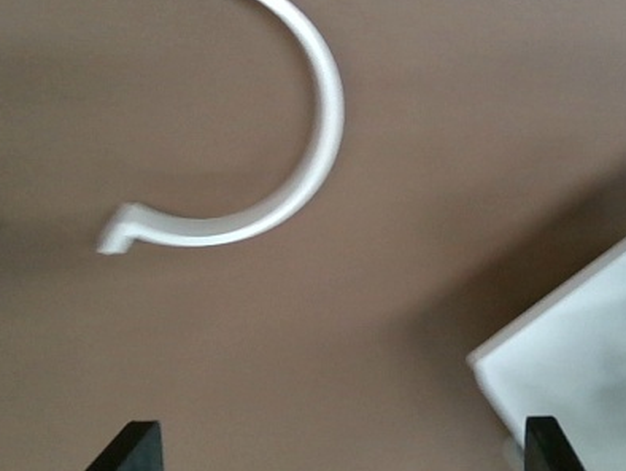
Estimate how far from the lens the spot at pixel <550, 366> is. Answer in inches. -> 16.3
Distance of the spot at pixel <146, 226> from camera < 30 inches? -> yes
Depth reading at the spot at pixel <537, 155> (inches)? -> 16.7
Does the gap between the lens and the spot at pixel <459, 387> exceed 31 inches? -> no
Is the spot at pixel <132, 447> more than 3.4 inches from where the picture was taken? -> yes
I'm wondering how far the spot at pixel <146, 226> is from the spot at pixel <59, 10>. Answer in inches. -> 5.0
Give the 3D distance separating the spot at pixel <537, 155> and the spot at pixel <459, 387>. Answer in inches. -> 7.7
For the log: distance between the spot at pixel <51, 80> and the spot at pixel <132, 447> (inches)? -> 10.6
